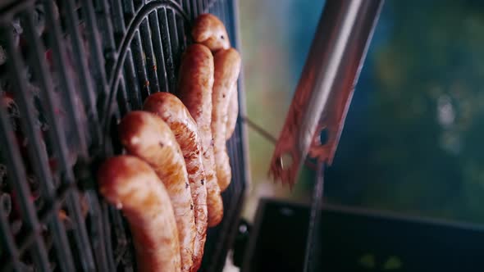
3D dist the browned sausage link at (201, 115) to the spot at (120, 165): 0.107 metres
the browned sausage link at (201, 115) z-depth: 0.412 metres
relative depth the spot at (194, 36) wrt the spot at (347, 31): 0.100 metres
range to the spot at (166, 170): 0.349 metres
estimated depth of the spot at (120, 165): 0.318 metres
